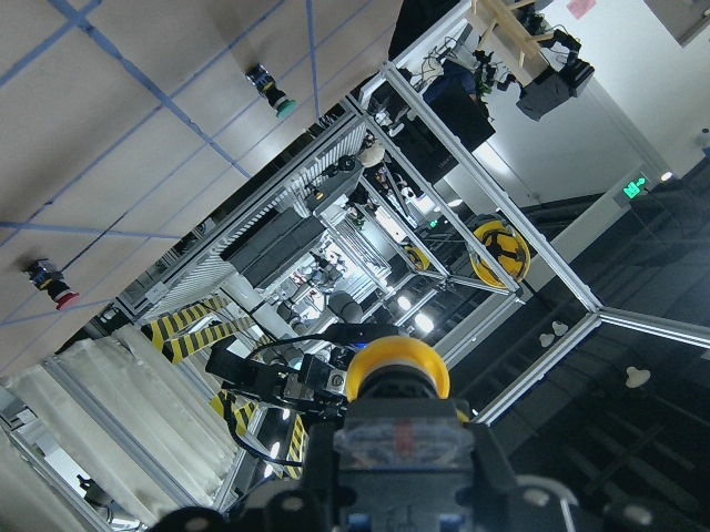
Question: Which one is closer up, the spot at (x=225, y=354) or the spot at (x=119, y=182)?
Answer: spot at (x=225, y=354)

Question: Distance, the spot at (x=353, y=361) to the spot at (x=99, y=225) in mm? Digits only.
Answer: 787

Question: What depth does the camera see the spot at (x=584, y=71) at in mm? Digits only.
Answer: 1877

